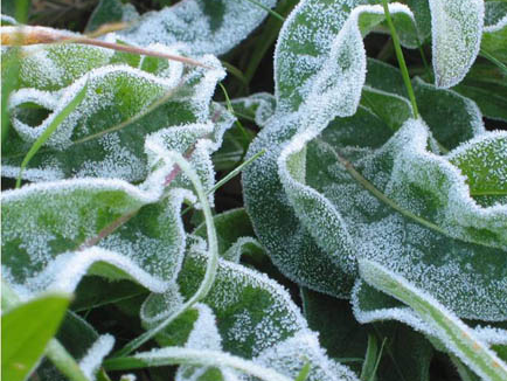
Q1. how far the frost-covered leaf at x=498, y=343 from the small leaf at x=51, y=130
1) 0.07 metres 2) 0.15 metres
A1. 2)

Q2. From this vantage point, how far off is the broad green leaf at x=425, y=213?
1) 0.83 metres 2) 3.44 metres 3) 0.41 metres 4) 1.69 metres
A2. 3)

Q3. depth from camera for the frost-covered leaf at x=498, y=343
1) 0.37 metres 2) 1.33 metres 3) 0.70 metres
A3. 1)

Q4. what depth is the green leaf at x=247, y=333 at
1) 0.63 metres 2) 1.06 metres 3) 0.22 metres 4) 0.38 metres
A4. 4)

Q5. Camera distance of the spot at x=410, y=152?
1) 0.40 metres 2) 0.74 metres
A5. 1)

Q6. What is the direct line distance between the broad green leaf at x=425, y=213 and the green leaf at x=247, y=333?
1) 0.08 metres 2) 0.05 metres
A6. 1)

